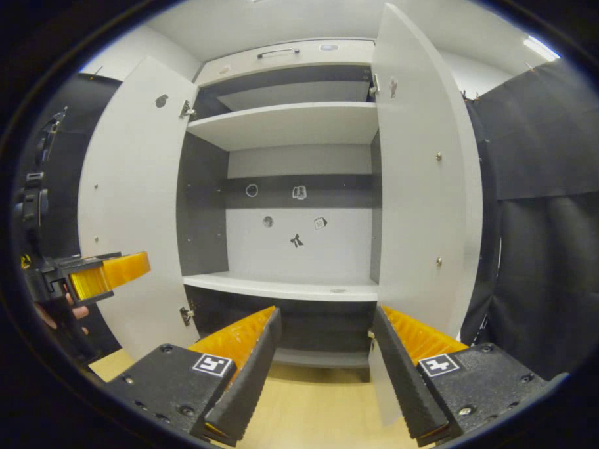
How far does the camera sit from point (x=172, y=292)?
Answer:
44.9 centimetres
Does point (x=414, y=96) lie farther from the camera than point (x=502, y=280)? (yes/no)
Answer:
no
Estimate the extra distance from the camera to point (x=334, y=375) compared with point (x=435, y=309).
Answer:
31.5 centimetres
